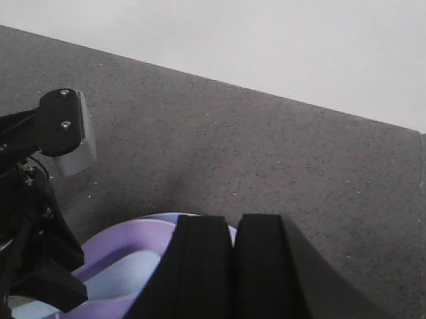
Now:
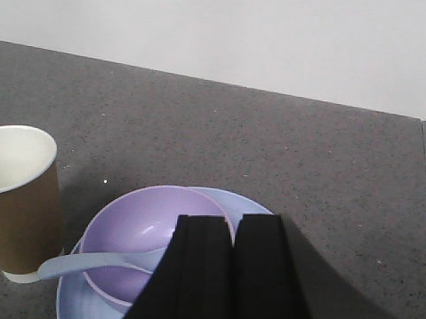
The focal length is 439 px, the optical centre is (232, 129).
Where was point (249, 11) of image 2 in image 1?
[247, 10]
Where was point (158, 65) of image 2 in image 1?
[150, 58]
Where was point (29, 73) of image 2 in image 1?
[14, 62]
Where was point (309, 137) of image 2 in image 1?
[303, 150]
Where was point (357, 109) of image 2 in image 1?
[354, 118]
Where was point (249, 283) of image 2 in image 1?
on the gripper
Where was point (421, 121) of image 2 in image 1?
[421, 134]
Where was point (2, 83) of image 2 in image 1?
out of view
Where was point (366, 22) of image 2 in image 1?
[371, 32]
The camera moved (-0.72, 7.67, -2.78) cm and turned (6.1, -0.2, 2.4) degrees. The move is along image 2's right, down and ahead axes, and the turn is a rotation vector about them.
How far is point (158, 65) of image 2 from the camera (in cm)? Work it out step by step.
Match in image 1: (150, 58)
Lens distortion: small
Without the rotation = (150, 58) rotated by (-6.1, 0.2, -2.4) degrees = (151, 109)
Parallax in y = 109 - 65 = 44 px
Pixels from centre = 109 - 129 = -20 px
Depth = (focal length * move down - pixels from centre * move ahead) / parallax = (439 * 7.67 - (-20) * (-2.78)) / 44 = (3367.13 - 55.6) / 44 = 3311.53 / 44 = 75.3 cm
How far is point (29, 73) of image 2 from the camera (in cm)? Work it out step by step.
Match in image 1: (14, 62)
Lens distortion: small
Without the rotation = (14, 62) rotated by (-6.1, 0.2, -2.4) degrees = (16, 118)
Parallax in y = 118 - 73 = 45 px
Pixels from centre = 118 - 129 = -11 px
Depth = (focal length * move down - pixels from centre * move ahead) / parallax = (439 * 7.67 - (-11) * (-2.78)) / 45 = (3367.13 - 30.58) / 45 = 3336.55 / 45 = 74.1 cm
